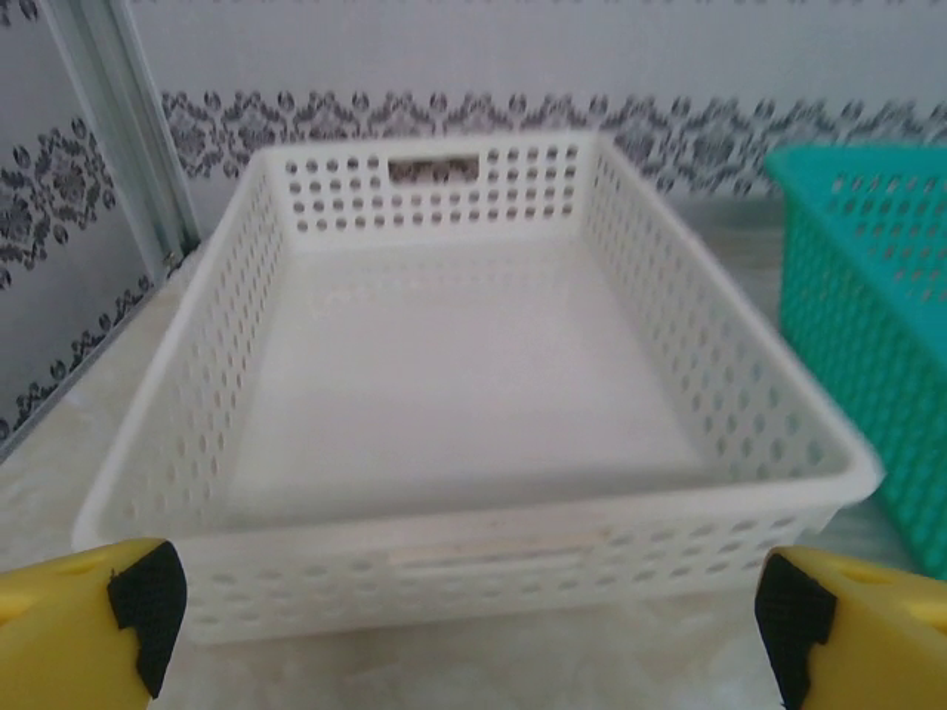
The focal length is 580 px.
Suppose the fingers open to 6 inches. Is the white basket at <489, 391> too wide to slip between them?
1. Yes
2. No
Answer: 1
For the white basket at <489, 391> to end up at the teal basket at <863, 317>, does it shift right or left?
1. left
2. right
Answer: 2
